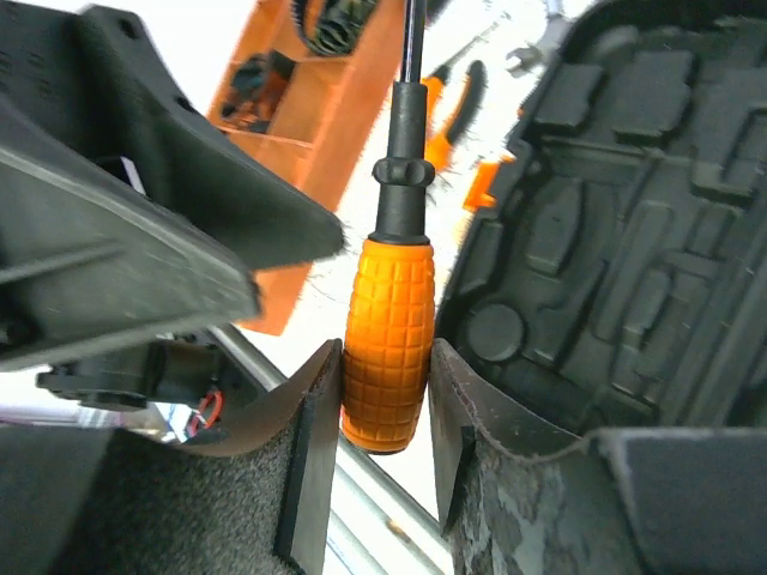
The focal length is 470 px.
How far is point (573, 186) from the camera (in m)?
0.275
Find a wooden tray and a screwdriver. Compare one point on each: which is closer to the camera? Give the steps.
Wooden tray: at (315, 149), depth ≈ 40.5 cm
Screwdriver: at (390, 322), depth ≈ 12.8 cm
Compare the depths: 12.8 < 40.5
Answer: screwdriver
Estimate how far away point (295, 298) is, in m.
0.441
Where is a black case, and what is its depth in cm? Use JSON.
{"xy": [605, 296], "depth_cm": 25.7}
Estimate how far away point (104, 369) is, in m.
0.383
